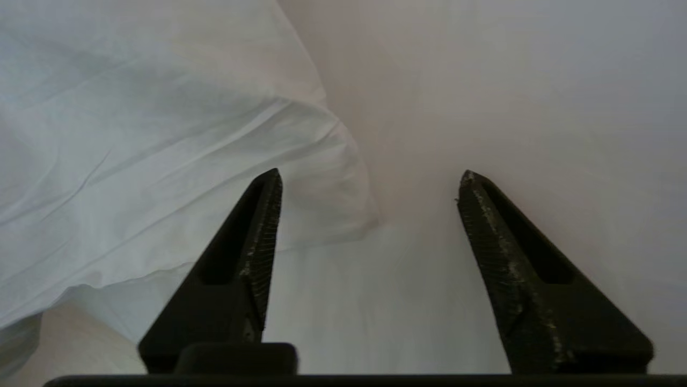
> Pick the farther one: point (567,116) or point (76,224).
point (76,224)
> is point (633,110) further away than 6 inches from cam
no
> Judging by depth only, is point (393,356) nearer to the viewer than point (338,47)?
yes
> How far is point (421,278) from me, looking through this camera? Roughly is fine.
5 inches
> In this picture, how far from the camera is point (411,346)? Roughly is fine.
5 inches
